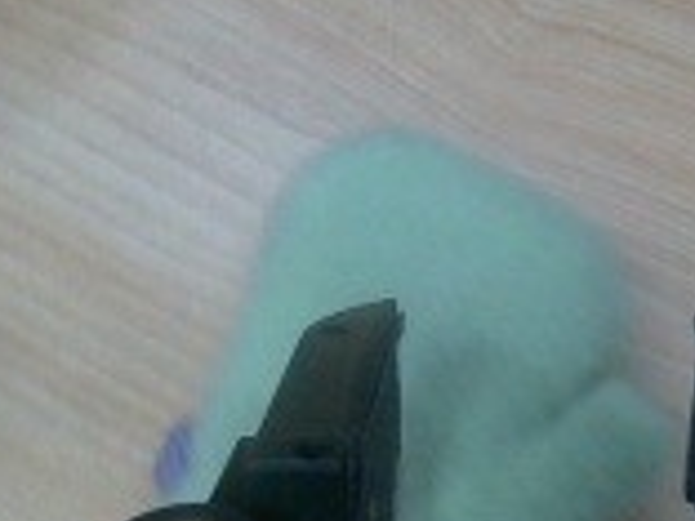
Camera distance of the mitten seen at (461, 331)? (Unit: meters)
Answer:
I'd estimate 0.160 meters.
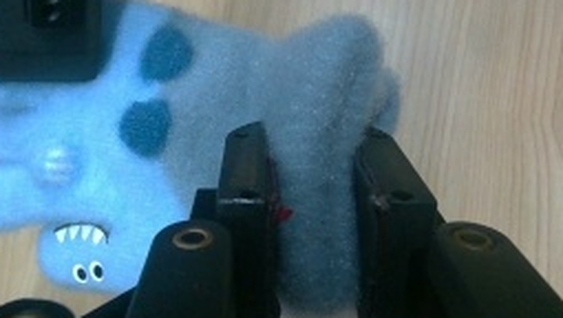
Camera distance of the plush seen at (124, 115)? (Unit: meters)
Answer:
I'd estimate 0.101 meters.
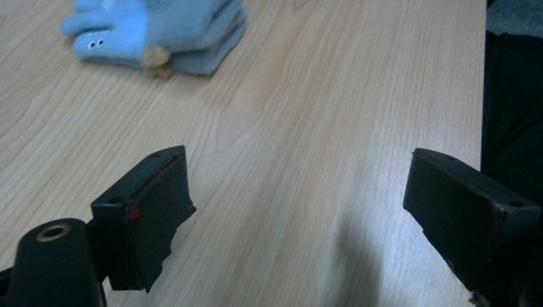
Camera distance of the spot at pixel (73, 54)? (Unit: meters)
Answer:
I'd estimate 0.196 meters.
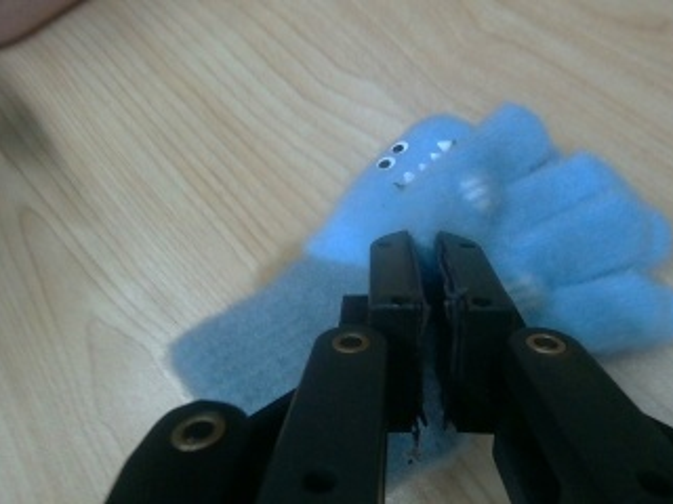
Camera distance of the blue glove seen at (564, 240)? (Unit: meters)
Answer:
I'd estimate 0.099 meters.
